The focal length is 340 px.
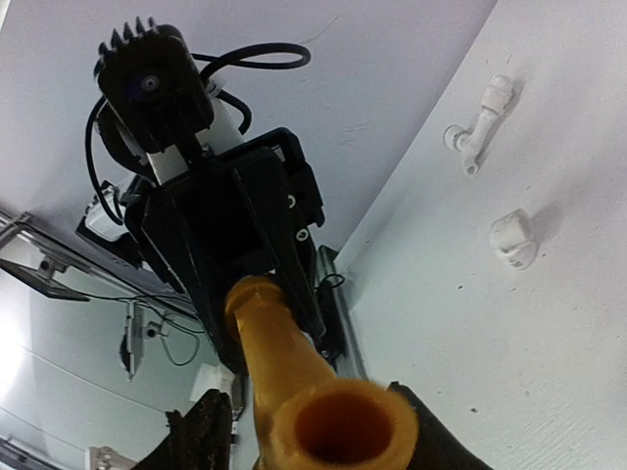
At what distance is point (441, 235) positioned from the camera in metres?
0.44

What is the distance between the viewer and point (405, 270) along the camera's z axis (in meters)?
0.49

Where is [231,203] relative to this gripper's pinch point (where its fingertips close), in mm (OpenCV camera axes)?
(-35, -66, 53)

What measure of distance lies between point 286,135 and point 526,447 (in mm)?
300

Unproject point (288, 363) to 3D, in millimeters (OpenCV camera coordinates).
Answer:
(-4, 30, 76)

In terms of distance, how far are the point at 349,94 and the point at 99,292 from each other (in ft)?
2.63

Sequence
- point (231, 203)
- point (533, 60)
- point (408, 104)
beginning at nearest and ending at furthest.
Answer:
point (231, 203) → point (533, 60) → point (408, 104)

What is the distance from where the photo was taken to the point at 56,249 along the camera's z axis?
2.237ft

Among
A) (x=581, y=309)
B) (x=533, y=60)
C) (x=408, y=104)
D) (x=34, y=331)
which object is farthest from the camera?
(x=34, y=331)

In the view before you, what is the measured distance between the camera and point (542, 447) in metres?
0.19

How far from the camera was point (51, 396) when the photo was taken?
152.4 cm

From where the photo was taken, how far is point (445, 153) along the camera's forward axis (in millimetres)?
513

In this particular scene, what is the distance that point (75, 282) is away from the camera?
0.76 meters

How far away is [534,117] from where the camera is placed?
0.34m

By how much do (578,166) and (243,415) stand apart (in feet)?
2.90

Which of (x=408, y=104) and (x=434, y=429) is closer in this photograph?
(x=434, y=429)

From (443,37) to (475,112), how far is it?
0.702 feet

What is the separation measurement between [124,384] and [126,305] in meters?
0.92

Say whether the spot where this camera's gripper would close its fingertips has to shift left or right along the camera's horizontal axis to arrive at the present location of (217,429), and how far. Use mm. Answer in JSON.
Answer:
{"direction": "left", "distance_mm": 28}

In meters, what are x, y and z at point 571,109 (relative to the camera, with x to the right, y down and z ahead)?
(0.305, -0.146, 0.287)

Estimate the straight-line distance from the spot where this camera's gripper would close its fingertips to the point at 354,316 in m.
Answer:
0.48

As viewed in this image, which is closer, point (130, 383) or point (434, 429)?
point (434, 429)

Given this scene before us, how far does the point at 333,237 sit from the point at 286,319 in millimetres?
645

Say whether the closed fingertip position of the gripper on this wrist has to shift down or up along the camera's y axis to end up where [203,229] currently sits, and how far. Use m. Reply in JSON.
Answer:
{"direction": "up", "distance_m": 0.054}

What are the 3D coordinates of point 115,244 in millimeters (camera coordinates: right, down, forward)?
(-276, 13, 435)

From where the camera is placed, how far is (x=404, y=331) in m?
0.43

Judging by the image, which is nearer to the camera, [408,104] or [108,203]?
[108,203]
